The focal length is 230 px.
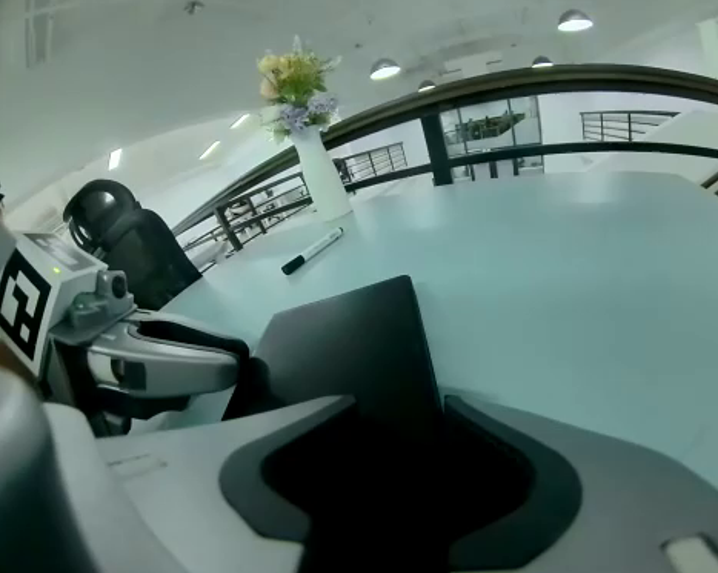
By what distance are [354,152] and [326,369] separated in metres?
6.353

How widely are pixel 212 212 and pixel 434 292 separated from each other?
1.755 metres

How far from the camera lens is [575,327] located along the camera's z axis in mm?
111

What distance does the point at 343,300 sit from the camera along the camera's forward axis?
179mm

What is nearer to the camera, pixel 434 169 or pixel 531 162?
pixel 434 169

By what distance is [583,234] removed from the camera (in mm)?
181

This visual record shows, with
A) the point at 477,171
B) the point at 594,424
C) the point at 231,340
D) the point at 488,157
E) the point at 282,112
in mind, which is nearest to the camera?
the point at 594,424

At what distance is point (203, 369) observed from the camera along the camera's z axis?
0.457 feet

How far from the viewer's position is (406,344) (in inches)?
5.06

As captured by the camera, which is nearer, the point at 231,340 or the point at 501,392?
the point at 501,392

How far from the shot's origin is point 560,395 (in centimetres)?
8.8

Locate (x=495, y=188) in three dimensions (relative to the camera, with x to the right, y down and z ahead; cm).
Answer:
(27.4, -20.5, 40.1)

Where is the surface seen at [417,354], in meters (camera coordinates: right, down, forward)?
(0.031, 0.037, 0.122)

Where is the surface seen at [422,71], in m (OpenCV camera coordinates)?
(1.305, -5.280, 4.300)

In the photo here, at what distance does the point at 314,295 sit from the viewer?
288mm

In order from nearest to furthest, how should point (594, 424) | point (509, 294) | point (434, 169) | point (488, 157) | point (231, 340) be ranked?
point (594, 424) < point (509, 294) < point (231, 340) < point (488, 157) < point (434, 169)

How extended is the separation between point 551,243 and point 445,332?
0.163 m

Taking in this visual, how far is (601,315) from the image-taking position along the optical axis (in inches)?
4.19

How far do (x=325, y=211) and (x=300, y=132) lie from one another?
0.205 meters

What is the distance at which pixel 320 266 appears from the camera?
358mm

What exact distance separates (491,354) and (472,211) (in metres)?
0.283

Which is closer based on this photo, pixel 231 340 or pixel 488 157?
pixel 231 340

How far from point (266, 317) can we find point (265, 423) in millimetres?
228
